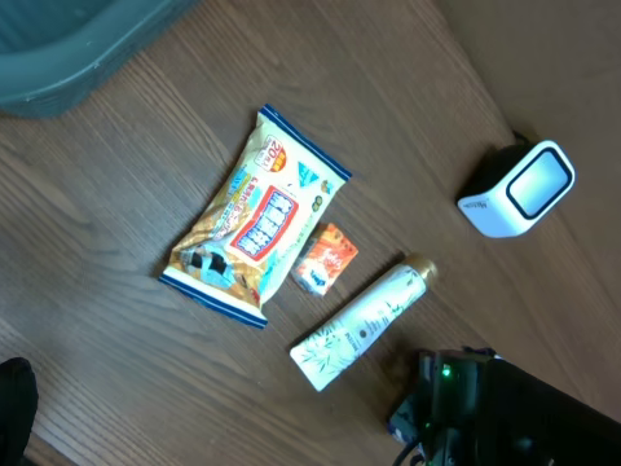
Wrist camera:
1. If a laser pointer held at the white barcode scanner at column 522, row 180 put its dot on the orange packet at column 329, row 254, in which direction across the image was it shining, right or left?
left
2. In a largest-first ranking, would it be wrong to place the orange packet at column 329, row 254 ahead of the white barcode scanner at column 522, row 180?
yes
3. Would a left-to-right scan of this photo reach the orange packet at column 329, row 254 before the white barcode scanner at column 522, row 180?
yes
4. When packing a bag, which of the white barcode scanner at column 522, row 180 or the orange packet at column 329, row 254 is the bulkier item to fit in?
the white barcode scanner
